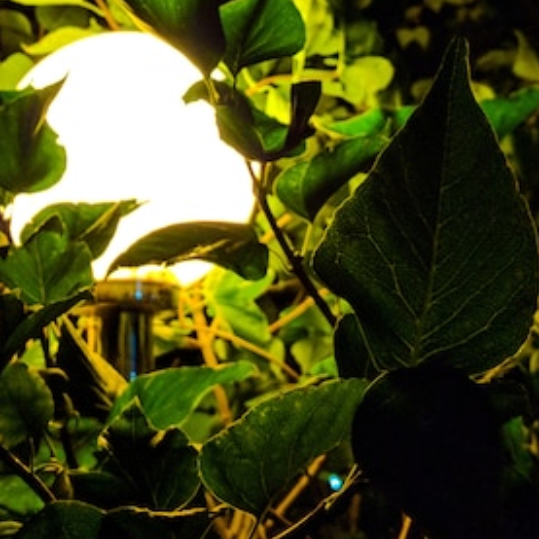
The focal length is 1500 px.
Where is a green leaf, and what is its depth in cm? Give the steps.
Pixel: (438, 240)
Opposite edges: (427, 360), (454, 41)
Size in the image = √((454 - 427)² + (360 - 41)²) = 320 px
True size ≈ 8.9 cm
Distance from the camera = focal length × true size / size in the image = 1500 × 8.9 / 320 = 41.7 cm
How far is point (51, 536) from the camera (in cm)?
44.2
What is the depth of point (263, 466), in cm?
46.1
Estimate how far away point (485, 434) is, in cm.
42.1
